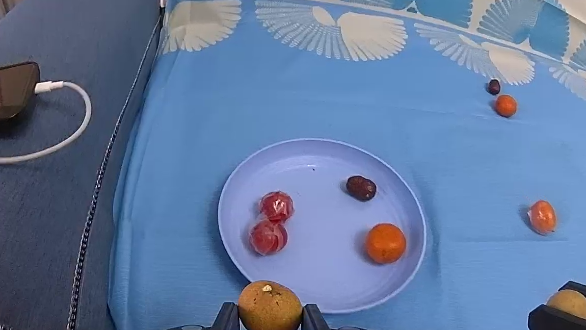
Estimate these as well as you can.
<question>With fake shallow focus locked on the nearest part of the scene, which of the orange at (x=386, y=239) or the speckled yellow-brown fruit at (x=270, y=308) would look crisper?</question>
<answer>the speckled yellow-brown fruit</answer>
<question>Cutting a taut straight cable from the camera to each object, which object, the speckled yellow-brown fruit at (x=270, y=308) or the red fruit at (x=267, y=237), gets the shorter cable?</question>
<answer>the speckled yellow-brown fruit</answer>
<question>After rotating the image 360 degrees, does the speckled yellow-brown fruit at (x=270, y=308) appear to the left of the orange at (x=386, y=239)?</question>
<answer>yes</answer>
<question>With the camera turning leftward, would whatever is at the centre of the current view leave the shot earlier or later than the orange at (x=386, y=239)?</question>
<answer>later</answer>
